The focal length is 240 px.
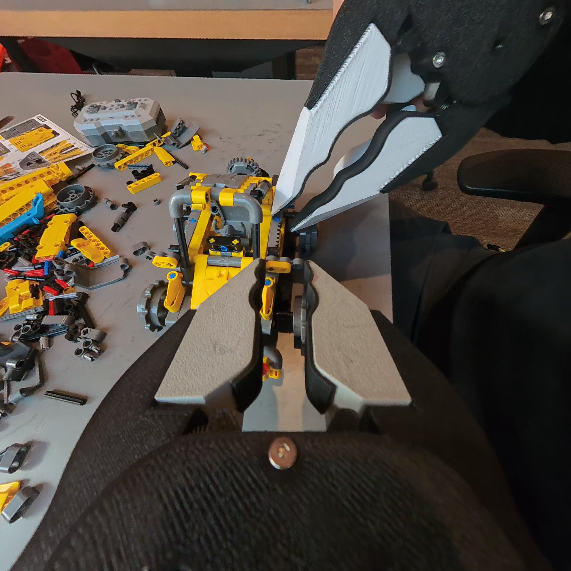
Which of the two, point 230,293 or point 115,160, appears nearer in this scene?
point 230,293

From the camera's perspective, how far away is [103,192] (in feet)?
0.940

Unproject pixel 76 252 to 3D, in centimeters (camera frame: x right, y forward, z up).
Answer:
(-20.7, 23.8, 3.2)

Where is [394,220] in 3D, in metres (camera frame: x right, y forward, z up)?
(0.161, 0.354, 0.096)

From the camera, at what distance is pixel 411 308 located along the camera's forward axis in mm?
285

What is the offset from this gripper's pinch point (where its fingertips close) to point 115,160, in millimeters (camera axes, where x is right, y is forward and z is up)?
(-214, 150, 143)

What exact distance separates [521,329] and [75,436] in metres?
0.320

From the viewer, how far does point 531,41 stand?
0.107 metres

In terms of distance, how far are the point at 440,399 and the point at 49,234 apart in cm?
34.9

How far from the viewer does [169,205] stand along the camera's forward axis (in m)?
0.140

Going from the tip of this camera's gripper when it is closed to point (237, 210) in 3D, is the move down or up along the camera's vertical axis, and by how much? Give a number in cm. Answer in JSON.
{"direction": "up", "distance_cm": 3.5}

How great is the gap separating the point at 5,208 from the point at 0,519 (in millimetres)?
283

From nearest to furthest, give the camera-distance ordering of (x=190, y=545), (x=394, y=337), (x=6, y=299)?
(x=190, y=545) < (x=394, y=337) < (x=6, y=299)

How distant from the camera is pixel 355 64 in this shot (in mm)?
113

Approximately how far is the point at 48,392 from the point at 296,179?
231 mm

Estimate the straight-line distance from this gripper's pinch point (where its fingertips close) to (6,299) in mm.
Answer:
261

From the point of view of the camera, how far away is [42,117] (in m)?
0.382

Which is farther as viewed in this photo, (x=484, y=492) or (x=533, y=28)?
(x=533, y=28)

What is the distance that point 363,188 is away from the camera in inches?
5.84

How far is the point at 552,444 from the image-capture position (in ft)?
0.452

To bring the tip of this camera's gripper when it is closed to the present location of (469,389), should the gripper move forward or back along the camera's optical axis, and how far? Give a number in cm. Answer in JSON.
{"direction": "forward", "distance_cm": 3.6}

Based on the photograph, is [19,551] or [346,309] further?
[19,551]

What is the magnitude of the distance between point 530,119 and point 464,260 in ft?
0.512

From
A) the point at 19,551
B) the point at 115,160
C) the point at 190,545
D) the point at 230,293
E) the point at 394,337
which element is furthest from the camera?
the point at 115,160

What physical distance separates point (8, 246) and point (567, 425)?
1.552 ft

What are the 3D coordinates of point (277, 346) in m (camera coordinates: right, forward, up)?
(-0.006, 0.187, -0.048)

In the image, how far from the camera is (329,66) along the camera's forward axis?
4.49 inches
